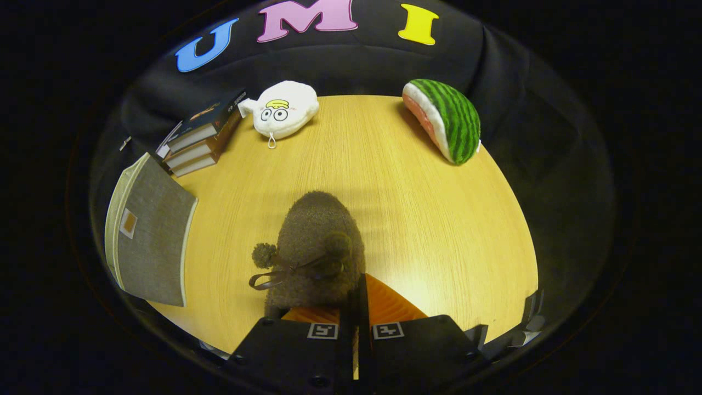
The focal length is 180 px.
- the white plush toy at x=284, y=109 z-depth (inches): 12
- depth reading for the brown fuzzy shoe at x=315, y=231 (inches): 5
- farther from viewpoint the spot at pixel x=389, y=162 vs the wooden table at x=439, y=219: spot at pixel x=389, y=162
- further back: the spot at pixel x=368, y=199 or the spot at pixel x=399, y=251: spot at pixel x=368, y=199
